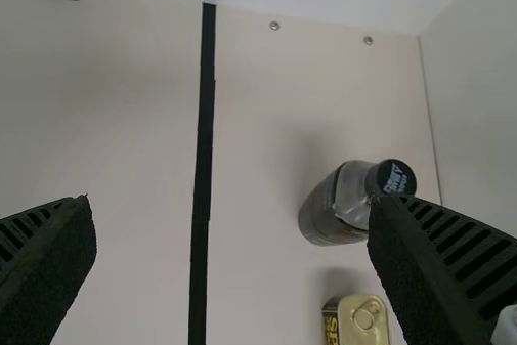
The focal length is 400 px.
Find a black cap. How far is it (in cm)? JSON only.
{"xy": [393, 177], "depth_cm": 32.8}
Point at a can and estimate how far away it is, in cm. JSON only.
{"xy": [356, 336], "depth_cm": 40.3}
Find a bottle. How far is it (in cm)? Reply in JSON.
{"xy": [334, 215], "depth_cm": 36.7}
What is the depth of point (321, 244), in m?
0.453
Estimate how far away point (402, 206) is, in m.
0.105
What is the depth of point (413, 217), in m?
0.099
